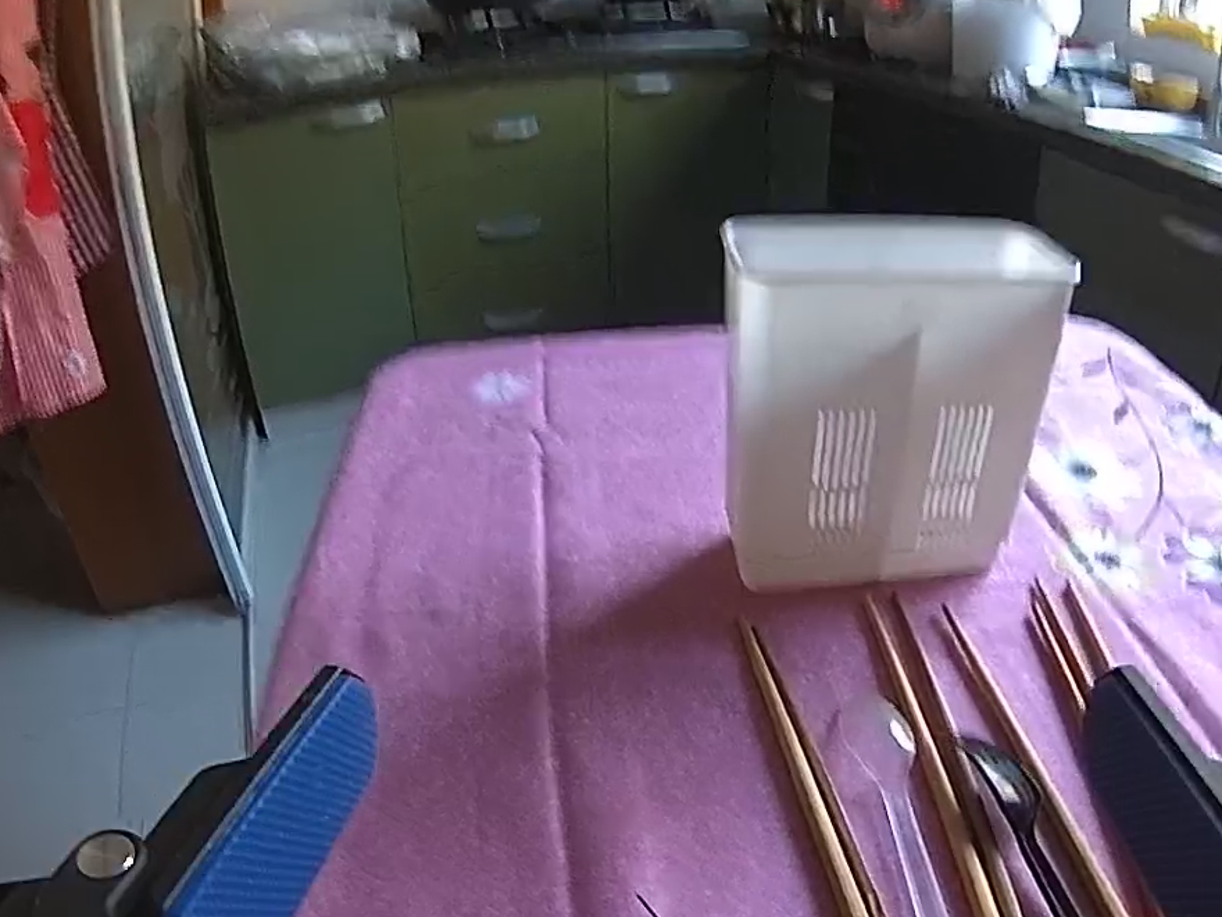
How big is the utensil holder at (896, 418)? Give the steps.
Physical size ≈ 17.1 cm
Edges: (900, 218), (900, 582)
Size in the image = 582 - 218 = 364 px
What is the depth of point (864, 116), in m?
1.58
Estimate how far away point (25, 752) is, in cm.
98.3
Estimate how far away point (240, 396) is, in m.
1.71
